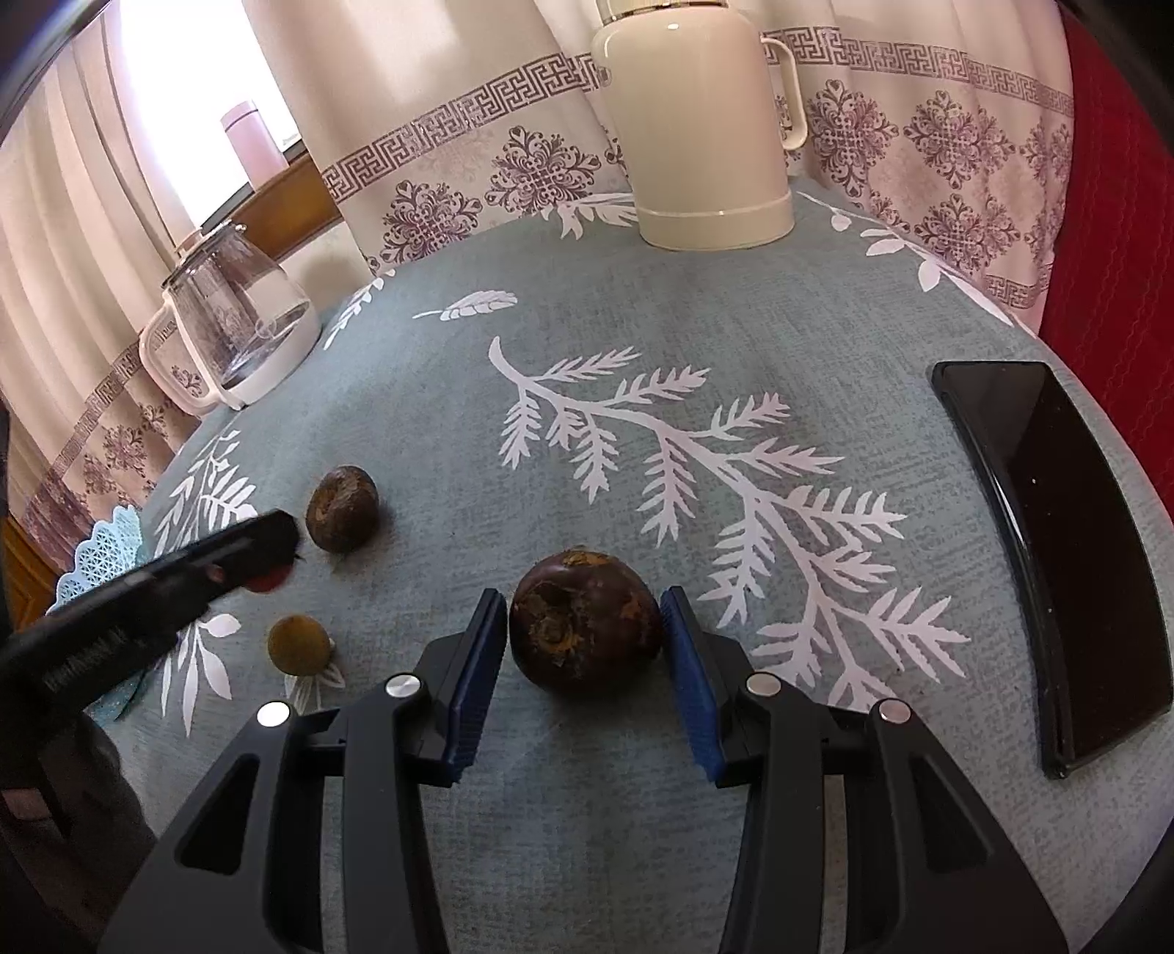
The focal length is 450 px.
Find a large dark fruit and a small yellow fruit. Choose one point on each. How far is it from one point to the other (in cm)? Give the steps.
Large dark fruit: at (585, 621), depth ≈ 10.6 cm
Small yellow fruit: at (299, 643), depth ≈ 14.3 cm
Difference across the image ≈ 11.5 cm
Depth difference = 14.3 - 10.6 = 3.7 cm
Straight-line distance = √(difference across the image² + depth difference²) = √(11.5² + 3.7²) = 12.1 cm
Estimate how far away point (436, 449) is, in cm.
21.6
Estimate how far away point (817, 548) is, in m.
0.126
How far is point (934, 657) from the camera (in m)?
0.091
